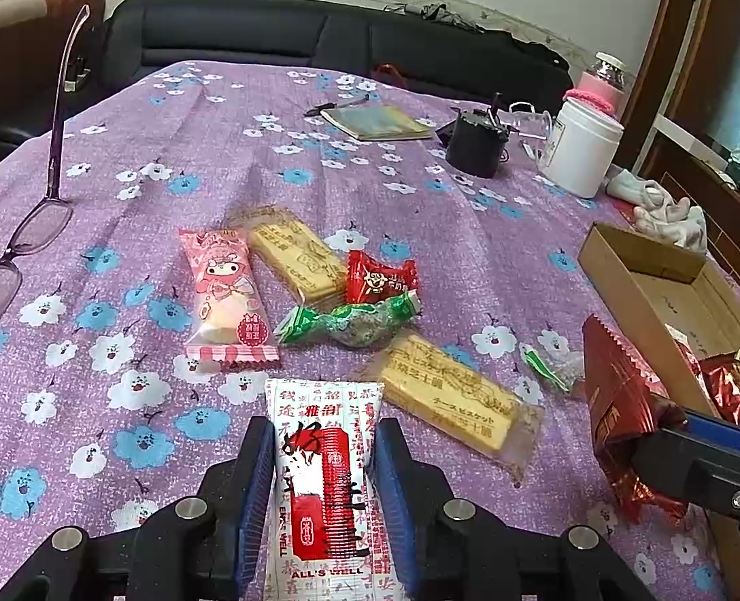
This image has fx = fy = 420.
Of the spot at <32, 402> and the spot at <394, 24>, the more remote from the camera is the spot at <394, 24>.
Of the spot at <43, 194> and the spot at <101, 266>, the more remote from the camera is the spot at <43, 194>.
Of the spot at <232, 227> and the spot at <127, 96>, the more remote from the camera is the spot at <127, 96>.
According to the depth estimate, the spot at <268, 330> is 18.5 cm from the camera.
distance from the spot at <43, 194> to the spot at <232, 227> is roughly 15.7 cm
